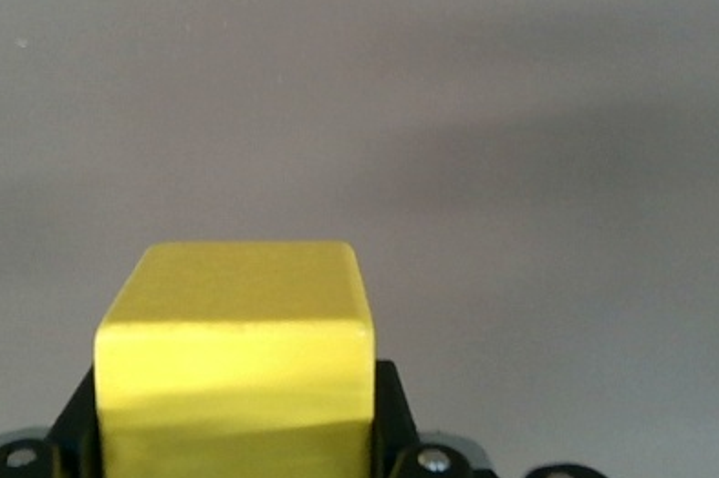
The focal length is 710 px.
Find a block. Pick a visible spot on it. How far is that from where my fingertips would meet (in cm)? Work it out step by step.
Where the fingertips would meet: pixel (249, 398), depth: about 16.4 cm
Block: pixel (232, 347), depth: about 12.6 cm
Ahead = object depth - fingertip depth = 12.6 - 16.4 = -3.8 cm
Right of the fingertips: about -0.1 cm
Down from the fingertips: about -2.3 cm
Straight-line distance = sqrt(ahead^2 + right^2 + down^2) = sqrt((-3.8)^2 + (-0.1)^2 + (-2.3)^2) = 4.4 cm
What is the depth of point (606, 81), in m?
0.44
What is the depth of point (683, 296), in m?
0.49
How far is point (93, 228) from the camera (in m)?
0.46
